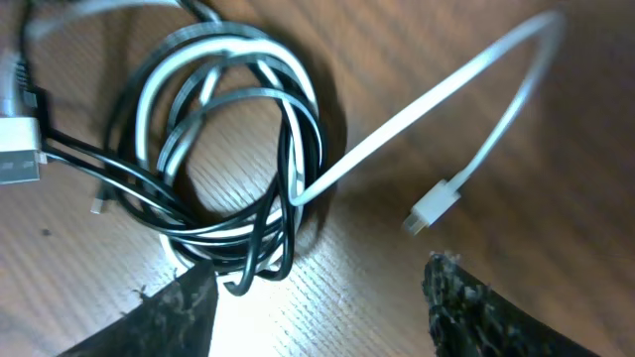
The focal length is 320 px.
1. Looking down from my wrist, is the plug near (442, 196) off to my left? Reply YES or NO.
NO
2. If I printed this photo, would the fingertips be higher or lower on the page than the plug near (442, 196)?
lower
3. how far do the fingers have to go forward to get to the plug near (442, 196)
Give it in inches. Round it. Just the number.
2
